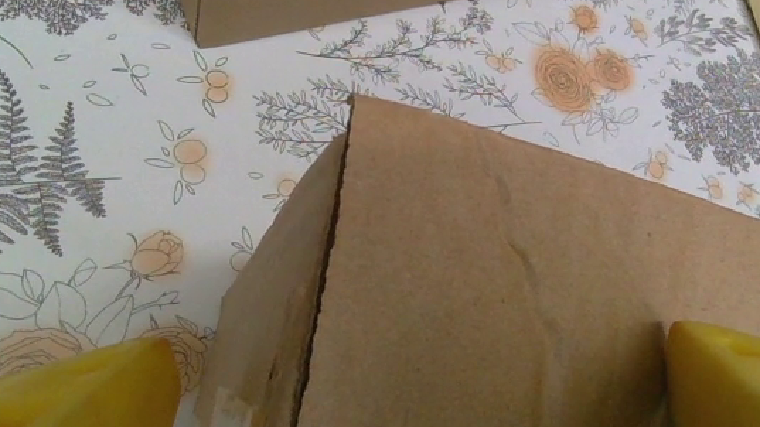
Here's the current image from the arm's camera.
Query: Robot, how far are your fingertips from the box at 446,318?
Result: About 2.6cm
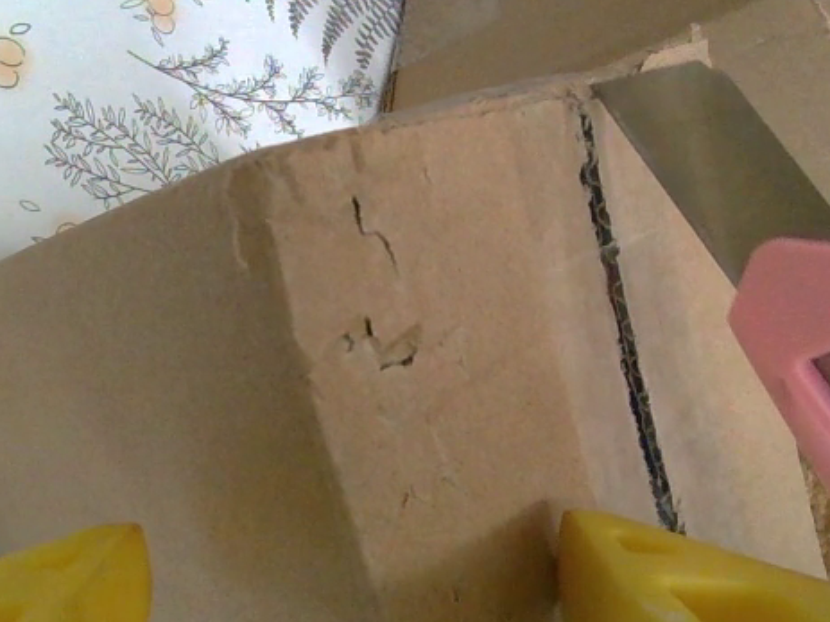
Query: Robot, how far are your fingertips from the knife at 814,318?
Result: About 7.0cm
